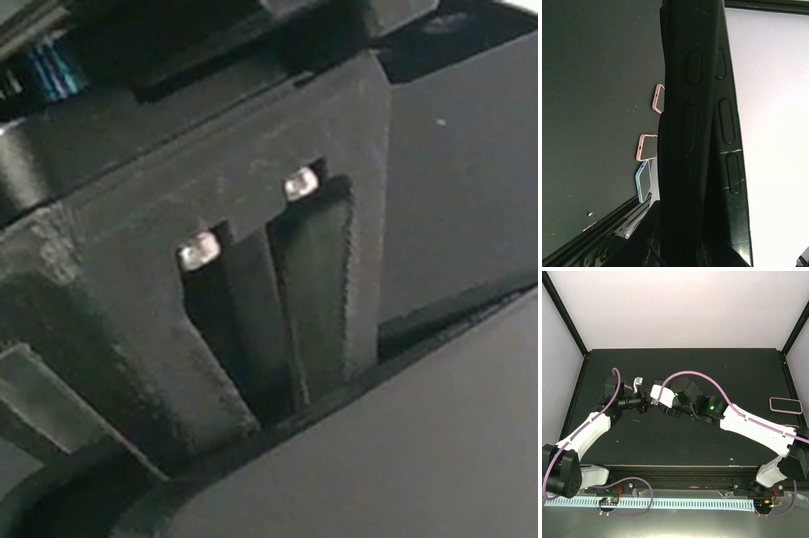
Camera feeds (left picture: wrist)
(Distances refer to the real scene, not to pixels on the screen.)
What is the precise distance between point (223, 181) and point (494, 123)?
0.46 meters

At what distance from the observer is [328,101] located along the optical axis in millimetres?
135

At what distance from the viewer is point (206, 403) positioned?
121mm

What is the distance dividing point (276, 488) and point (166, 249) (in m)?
0.03

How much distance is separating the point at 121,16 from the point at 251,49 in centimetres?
2.6

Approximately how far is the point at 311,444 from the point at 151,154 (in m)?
0.04

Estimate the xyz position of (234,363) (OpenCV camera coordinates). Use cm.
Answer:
(-0.5, 1.5, 15.4)

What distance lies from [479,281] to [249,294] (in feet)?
1.21

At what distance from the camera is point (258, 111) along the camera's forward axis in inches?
4.91

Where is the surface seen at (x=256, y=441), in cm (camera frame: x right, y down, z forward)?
(-0.1, 2.2, 12.3)

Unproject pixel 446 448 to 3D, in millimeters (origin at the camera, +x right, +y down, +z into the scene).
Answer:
(28, 28, 154)

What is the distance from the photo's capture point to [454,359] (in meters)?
0.16

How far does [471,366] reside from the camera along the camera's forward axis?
164 mm

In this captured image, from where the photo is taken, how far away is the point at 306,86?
5.16 inches

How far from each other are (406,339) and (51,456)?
0.06 metres

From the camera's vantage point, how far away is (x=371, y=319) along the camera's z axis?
0.15 metres

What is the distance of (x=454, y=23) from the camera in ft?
0.58

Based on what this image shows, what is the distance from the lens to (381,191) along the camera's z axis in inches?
5.74
